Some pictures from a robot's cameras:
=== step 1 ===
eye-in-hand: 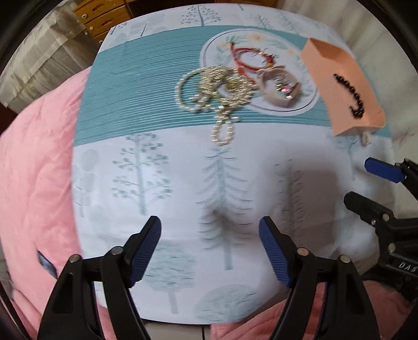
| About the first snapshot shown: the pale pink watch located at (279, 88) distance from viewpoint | 191 millimetres |
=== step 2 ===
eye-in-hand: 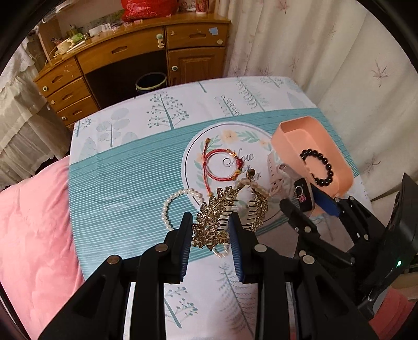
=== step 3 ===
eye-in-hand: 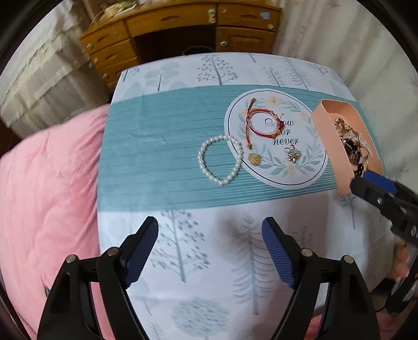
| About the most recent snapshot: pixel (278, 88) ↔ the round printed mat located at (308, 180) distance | 202 millimetres |
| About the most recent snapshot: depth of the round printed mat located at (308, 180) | 226 millimetres |
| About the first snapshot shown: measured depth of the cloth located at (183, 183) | 186 millimetres |
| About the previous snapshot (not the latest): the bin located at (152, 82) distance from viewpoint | 992 millimetres |
